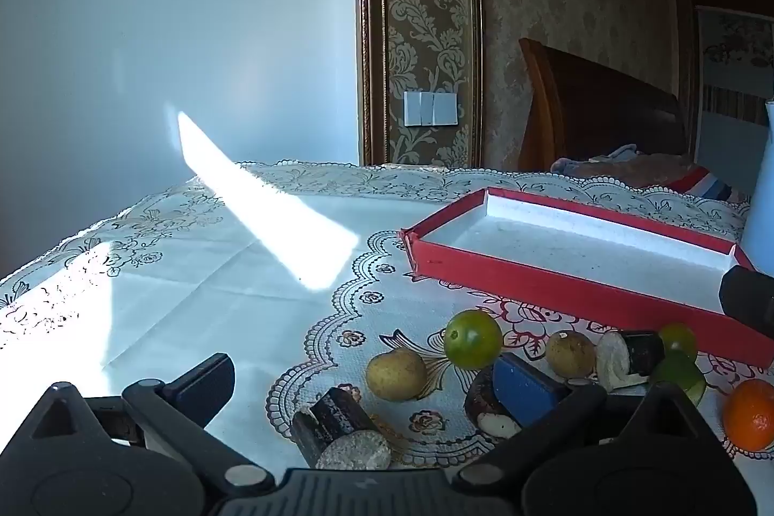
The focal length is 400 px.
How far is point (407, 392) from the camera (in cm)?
19.0
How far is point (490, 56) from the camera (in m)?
1.075
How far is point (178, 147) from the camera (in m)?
0.794
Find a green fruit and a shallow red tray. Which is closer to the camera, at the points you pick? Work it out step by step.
Green fruit: pixel (473, 338), depth ~ 20.8 cm
Shallow red tray: pixel (574, 279), depth ~ 24.5 cm
Depths: 20.8 < 24.5
Closer to the camera: green fruit
